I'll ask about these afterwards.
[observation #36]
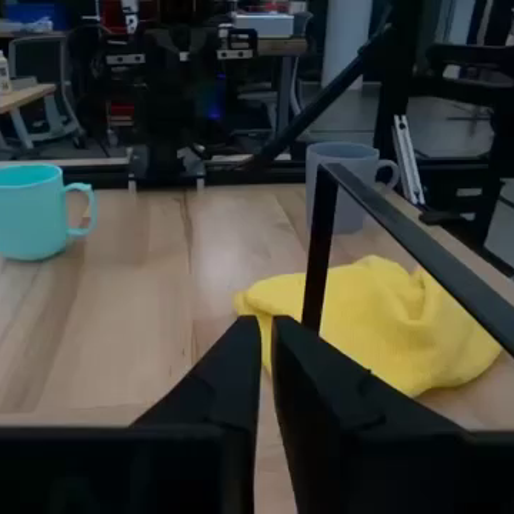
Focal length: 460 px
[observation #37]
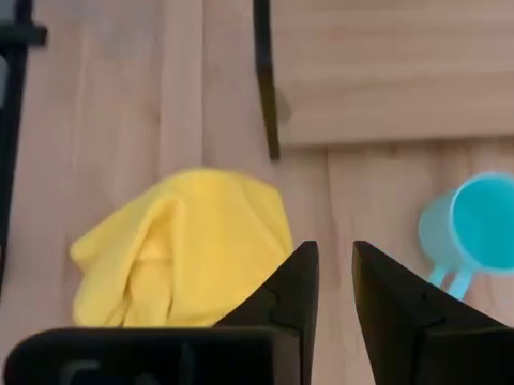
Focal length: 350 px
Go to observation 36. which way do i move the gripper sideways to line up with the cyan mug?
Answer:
left
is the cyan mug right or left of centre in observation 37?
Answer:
right
